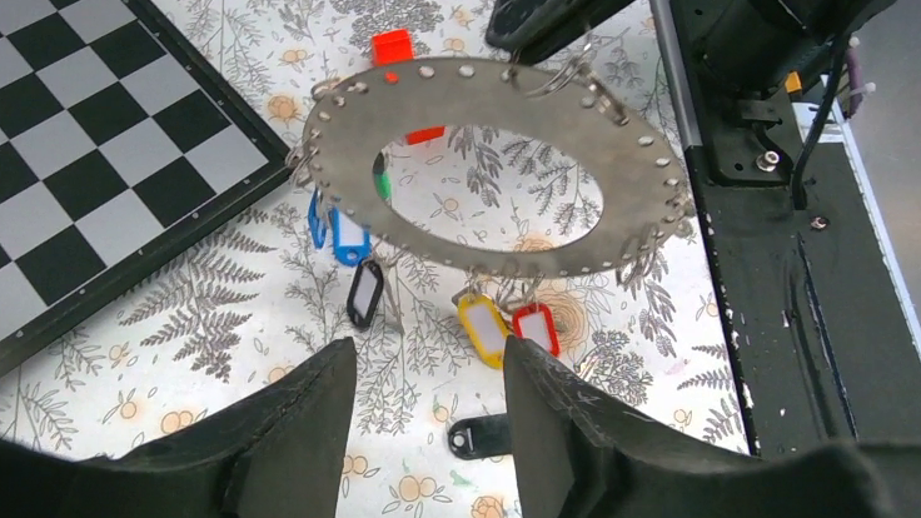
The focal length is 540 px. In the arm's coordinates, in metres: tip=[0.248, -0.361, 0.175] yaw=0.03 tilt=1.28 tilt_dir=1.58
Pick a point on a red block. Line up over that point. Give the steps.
Red block: at (393, 45)
Where the gripper would land: (409, 430)
Error right in the image ≈ -0.018 m
Error up in the image ≈ 0.250 m
Image right, in the arm's axes = (cos(yaw), sin(yaw)) = (cos(0.03), sin(0.03)) = (1.000, 0.030)
Image up, in the arm's axes = (-sin(yaw), cos(yaw)) = (-0.030, 1.000)
Move = error right * image right + error up * image up = -0.018 * (1.000, 0.030) + 0.250 * (-0.030, 1.000) = (-0.025, 0.249) m
New position = tip + move = (0.248, -0.361) + (-0.025, 0.249) = (0.223, -0.112) m
Length of the move = sqrt((-0.025)^2 + 0.249^2) = 0.250 m
Lined up before the move (within 0.02 m)? 0.250 >= 0.02, so no
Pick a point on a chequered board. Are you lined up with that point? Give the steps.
Chequered board: at (75, 145)
Where the gripper would land: (409, 430)
Error right in the image ≈ -0.203 m
Error up in the image ≈ 0.157 m
Image right, in the arm's axes = (cos(yaw), sin(yaw)) = (cos(0.03), sin(0.03)) = (1.000, 0.030)
Image up, in the arm's axes = (-sin(yaw), cos(yaw)) = (-0.030, 1.000)
Move = error right * image right + error up * image up = -0.203 * (1.000, 0.030) + 0.157 * (-0.030, 1.000) = (-0.208, 0.151) m
New position = tip + move = (0.248, -0.361) + (-0.208, 0.151) = (0.040, -0.210) m
Length of the move = sqrt((-0.208)^2 + 0.151^2) = 0.257 m
Lined up (within 0.02 m)? 0.257 >= 0.02, so no
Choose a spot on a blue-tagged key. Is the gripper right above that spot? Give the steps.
Blue-tagged key: at (352, 244)
Where the gripper would land: (409, 430)
Error right in the image ≈ -0.038 m
Error up in the image ≈ 0.108 m
Image right, in the arm's axes = (cos(yaw), sin(yaw)) = (cos(0.03), sin(0.03)) = (1.000, 0.030)
Image up, in the arm's axes = (-sin(yaw), cos(yaw)) = (-0.030, 1.000)
Move = error right * image right + error up * image up = -0.038 * (1.000, 0.030) + 0.108 * (-0.030, 1.000) = (-0.041, 0.107) m
New position = tip + move = (0.248, -0.361) + (-0.041, 0.107) = (0.207, -0.254) m
Length of the move = sqrt((-0.041)^2 + 0.107^2) = 0.115 m
Lined up (within 0.02 m)? 0.115 >= 0.02, so no
